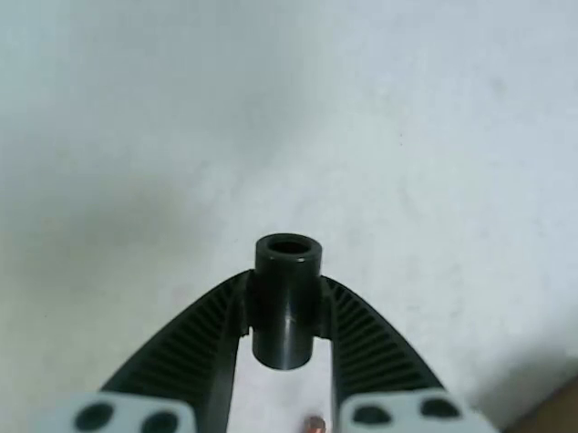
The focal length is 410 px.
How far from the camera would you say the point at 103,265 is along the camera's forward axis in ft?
0.61

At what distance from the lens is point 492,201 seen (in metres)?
0.18

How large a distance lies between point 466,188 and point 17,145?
190 mm

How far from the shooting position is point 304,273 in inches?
4.62

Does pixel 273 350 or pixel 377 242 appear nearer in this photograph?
pixel 273 350

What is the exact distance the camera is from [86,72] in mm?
165

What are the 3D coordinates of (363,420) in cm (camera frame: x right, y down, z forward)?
(1.3, 3.6, 7.3)

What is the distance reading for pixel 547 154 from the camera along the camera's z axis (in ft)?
0.57

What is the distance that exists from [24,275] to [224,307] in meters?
0.12

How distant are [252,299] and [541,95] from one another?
145 mm

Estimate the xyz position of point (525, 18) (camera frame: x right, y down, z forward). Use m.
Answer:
(0.094, -0.079, 0.162)

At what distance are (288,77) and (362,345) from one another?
0.11m

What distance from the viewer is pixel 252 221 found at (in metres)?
0.18

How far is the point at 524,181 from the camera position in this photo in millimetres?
178

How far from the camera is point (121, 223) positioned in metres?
0.18
